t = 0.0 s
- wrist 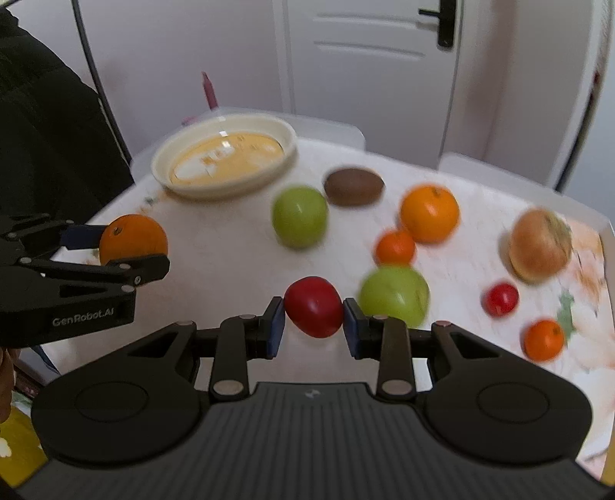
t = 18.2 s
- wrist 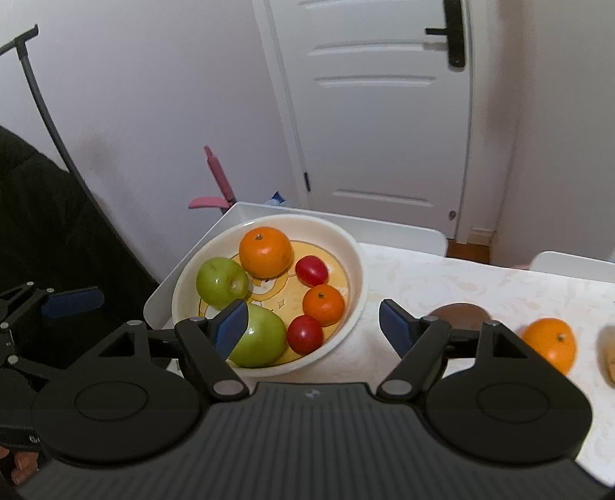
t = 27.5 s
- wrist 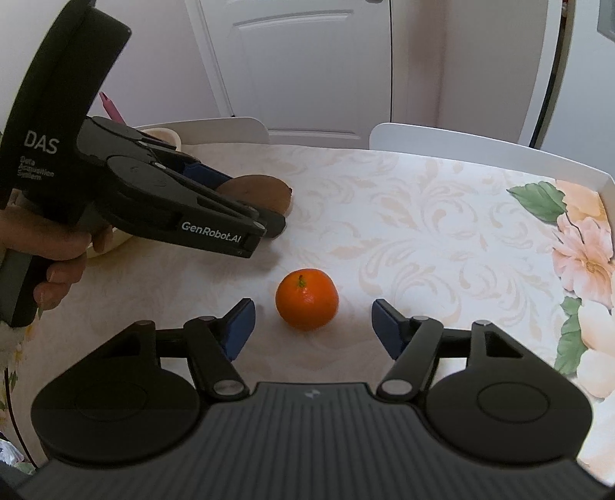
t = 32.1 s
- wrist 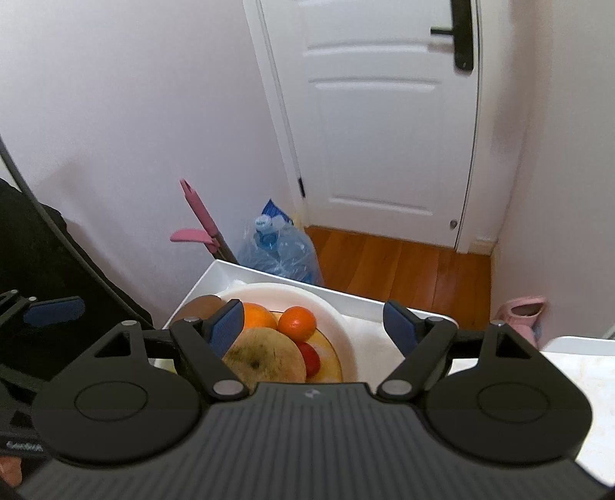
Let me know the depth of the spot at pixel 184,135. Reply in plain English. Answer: The range from the camera to the spot at pixel 184,135 is 78.1 centimetres.
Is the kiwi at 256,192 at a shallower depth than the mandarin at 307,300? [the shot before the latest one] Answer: No
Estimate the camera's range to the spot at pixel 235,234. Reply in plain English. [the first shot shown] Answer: The photo places the spot at pixel 235,234 at a depth of 28.9 centimetres.
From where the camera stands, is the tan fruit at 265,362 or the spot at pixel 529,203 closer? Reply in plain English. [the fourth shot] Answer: In the comparison between the tan fruit at 265,362 and the spot at pixel 529,203, the closer to the camera is the tan fruit at 265,362.
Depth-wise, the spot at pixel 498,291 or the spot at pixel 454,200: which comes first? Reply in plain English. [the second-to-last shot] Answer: Of the two, the spot at pixel 498,291 and the spot at pixel 454,200, the one nearest the camera is the spot at pixel 498,291.
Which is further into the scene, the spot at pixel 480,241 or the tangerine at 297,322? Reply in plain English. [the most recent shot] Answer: Ranking the spot at pixel 480,241 and the tangerine at 297,322 by depth, the farther comes out as the spot at pixel 480,241.
